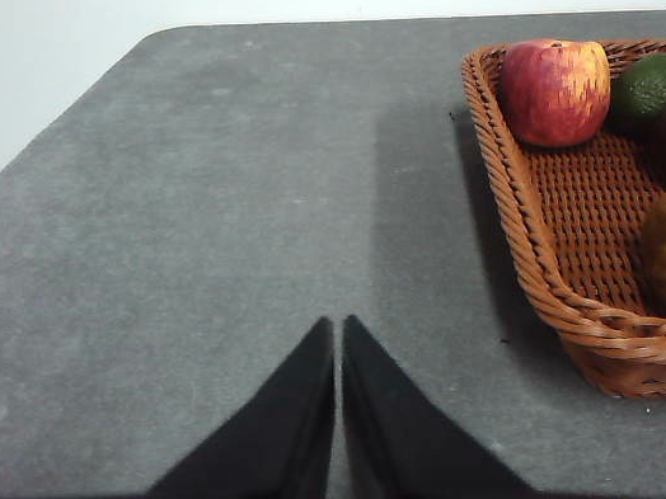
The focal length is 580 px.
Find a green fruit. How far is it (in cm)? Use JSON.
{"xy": [657, 79], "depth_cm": 37.0}
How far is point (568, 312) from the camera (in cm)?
20.0
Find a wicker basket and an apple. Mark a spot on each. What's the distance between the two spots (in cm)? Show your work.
Wicker basket: pixel (573, 203), depth ≈ 34.1 cm
Apple: pixel (556, 80), depth ≈ 35.7 cm
Difference across the image ≈ 7.6 cm
Depth difference = 35.7 - 34.1 = 1.6 cm
Straight-line distance = √(difference across the image² + depth difference²) = √(7.6² + 1.6²) = 7.8 cm
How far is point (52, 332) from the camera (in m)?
0.288
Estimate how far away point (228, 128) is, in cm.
47.3
